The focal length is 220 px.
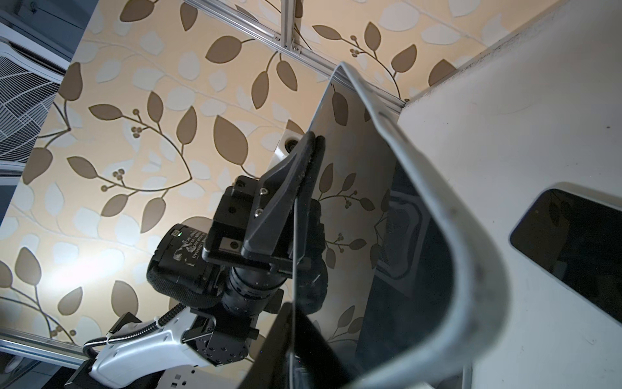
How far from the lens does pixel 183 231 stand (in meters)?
0.217

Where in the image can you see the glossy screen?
(353, 202)

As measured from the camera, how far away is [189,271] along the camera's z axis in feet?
0.660

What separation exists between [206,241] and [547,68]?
0.453 m

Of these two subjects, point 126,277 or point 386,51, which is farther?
point 126,277

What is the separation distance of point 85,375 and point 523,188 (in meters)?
0.597

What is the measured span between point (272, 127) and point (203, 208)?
1.059 ft

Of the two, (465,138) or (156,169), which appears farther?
(156,169)

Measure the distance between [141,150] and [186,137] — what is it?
13.1cm

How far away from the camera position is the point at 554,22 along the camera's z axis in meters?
0.311

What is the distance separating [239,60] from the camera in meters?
0.693

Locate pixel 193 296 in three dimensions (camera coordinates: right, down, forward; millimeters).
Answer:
(-120, 96, 209)

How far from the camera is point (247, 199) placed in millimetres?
183

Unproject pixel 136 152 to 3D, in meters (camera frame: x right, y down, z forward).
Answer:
(-0.541, -0.103, 0.646)

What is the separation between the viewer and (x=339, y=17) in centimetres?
53.0

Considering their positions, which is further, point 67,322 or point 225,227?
point 67,322

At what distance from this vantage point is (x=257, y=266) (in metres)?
0.166

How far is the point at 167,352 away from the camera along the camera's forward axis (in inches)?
9.76
